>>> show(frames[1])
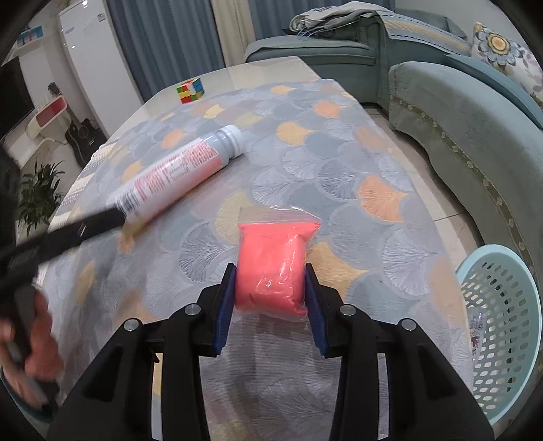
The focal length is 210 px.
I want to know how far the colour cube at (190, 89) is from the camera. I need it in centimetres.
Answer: 45.4 cm
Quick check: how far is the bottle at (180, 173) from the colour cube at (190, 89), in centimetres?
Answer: 41.6 cm
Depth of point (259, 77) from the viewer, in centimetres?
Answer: 50.6 cm
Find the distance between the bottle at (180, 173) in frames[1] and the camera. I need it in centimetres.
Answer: 20.0 cm
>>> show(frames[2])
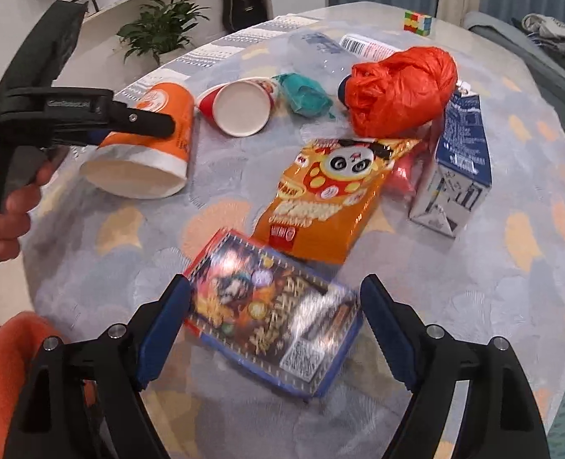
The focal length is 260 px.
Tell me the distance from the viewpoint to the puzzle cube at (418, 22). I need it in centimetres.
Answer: 39.1 cm
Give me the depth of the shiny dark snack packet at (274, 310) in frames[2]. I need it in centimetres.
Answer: 12.0 cm
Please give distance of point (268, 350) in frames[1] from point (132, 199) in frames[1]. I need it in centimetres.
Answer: 18.1 cm
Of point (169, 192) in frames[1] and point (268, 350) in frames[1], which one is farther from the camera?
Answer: Point (169, 192) in frames[1]
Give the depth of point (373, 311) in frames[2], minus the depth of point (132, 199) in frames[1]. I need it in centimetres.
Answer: -7.3 cm
